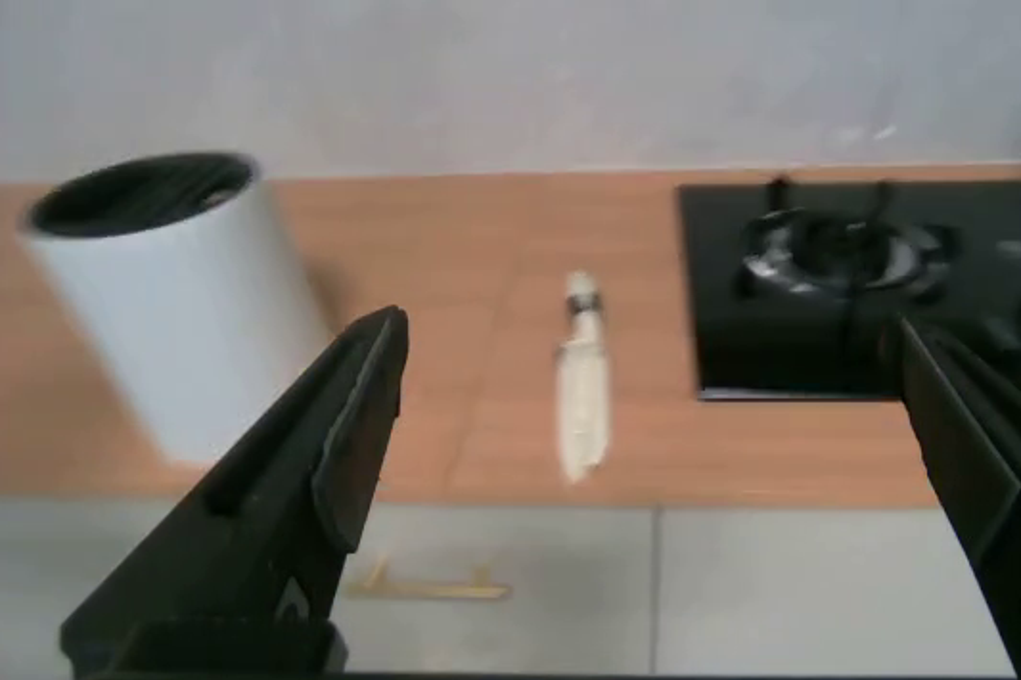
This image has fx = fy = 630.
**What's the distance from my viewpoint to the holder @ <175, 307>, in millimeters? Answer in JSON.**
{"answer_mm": 403}

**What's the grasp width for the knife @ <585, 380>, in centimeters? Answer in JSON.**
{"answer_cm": 4.6}

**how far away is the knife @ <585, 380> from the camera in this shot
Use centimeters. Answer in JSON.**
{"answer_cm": 53.3}

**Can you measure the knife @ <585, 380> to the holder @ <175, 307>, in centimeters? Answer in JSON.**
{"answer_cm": 29.8}

